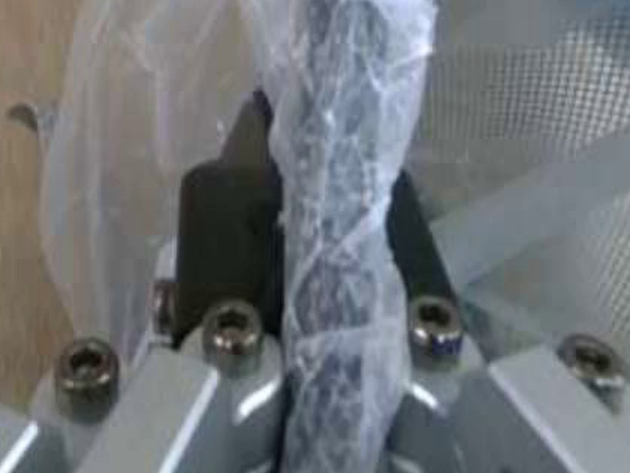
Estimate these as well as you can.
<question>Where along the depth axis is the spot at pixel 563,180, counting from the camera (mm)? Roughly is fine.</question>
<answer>277mm.</answer>
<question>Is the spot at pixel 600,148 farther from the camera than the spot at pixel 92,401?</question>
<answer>Yes.</answer>
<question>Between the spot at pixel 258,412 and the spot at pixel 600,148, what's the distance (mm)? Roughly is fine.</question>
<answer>205mm.</answer>
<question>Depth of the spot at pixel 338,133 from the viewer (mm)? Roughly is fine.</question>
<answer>104mm.</answer>
